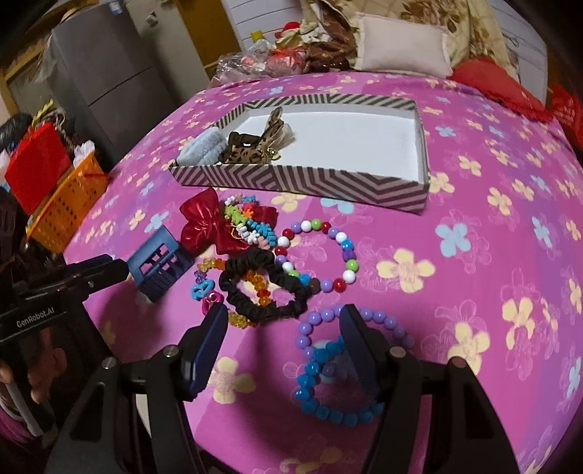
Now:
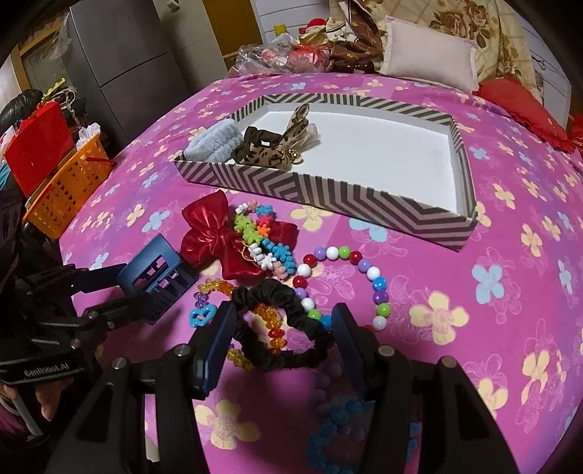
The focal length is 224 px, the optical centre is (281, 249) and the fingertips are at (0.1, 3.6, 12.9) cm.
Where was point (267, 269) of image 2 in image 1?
[253, 244]
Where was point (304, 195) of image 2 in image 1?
[281, 183]
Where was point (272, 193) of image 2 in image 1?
[254, 186]
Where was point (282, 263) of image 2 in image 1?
[265, 237]
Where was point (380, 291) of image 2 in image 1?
[348, 250]
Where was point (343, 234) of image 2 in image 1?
[315, 211]
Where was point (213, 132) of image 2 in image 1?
[201, 140]
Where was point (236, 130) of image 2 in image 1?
[221, 136]
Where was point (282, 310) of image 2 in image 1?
[265, 271]
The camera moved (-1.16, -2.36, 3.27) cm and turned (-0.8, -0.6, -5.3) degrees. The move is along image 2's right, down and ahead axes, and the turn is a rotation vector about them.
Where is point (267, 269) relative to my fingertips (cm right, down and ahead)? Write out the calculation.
Match in image 1: (253, 244)
Lens distortion: small
Corrected for the turn = (253, 244) rotated by (0.8, 0.6, 5.3) degrees = (256, 238)
Parallax in y = 238 - 269 = -31 px
Pixels from centre = 238 - 249 = -11 px
Depth = (focal length * move down - pixels from centre * move ahead) / parallax = (224 * (-2.36) - (-11) * 3.27) / (-31) = (-528.64 - (-35.97)) / (-31) = -492.67 / (-31) = 15.9 cm
Right of the camera = (x - centre x) * depth / focal length = (267 - 281) * 15.9 / 224 = -1.0 cm
Down from the camera = (y - centre y) * depth / focal length = (269 - 249) * 15.9 / 224 = 1.4 cm
Offset = (right, down, depth) - fingertips = (-1.0, 1.4, 15.9) - (0.1, 3.6, 12.9) = (-1.1, -2.2, 3.0) cm
Between the fingers? no
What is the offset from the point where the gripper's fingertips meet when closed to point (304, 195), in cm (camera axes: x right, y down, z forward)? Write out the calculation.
Match in image 1: (281, 183)
Lens distortion: too large to triangulate
Depth by eye: about 18.7 cm
Right of the camera: about 2.0 cm
Down from the camera: about -4.7 cm
Offset = (right, down, depth) - fingertips = (2.0, -4.7, 18.7) - (0.1, 3.6, 12.9) = (1.9, -8.3, 5.8) cm
Between the fingers? no
